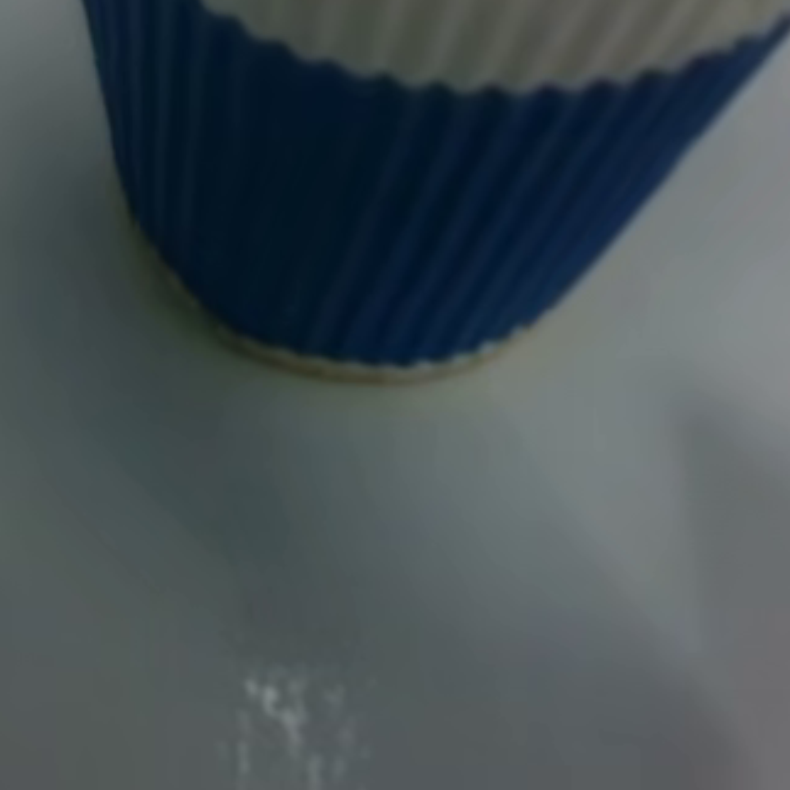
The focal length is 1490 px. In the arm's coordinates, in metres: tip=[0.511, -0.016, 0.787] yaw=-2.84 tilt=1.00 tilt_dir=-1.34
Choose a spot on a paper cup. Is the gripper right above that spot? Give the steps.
Paper cup: pixel (401, 84)
Spot straight below the gripper: (206, 727)
Offset right in the image ≈ 0.007 m
Offset up in the image ≈ 0.028 m
Image right, in the arm's axes = (cos(yaw), sin(yaw)) = (cos(-2.84), sin(-2.84)) = (-0.955, -0.297)
Image up, in the arm's axes = (-sin(yaw), cos(yaw)) = (0.297, -0.955)
Move = offset right · image right + offset up · image up = 0.007 · (-0.955, -0.297) + 0.028 · (0.297, -0.955) = (0.002, -0.029) m
Target = tip + move = (0.511, -0.016) + (0.002, -0.029) = (0.513, -0.045) m
Length of the move = √(0.002² + (-0.029)²) = 0.029 m
Lined up (within 0.02 m)? 0.029 ≥ 0.02, so no
